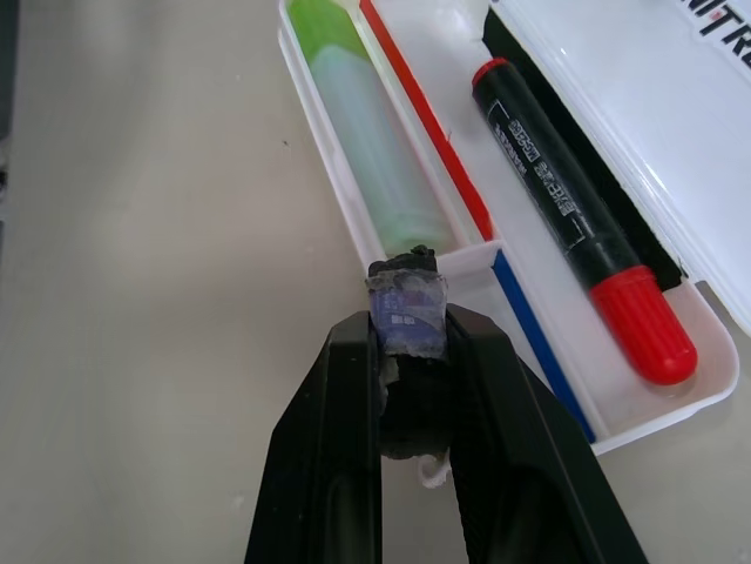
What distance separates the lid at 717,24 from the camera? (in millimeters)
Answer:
About 133 millimeters.
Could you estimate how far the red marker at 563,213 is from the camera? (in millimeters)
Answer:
About 143 millimeters.
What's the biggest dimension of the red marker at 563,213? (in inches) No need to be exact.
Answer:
About 5 inches.
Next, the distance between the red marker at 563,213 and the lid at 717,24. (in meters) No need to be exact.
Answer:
About 0.07 meters.
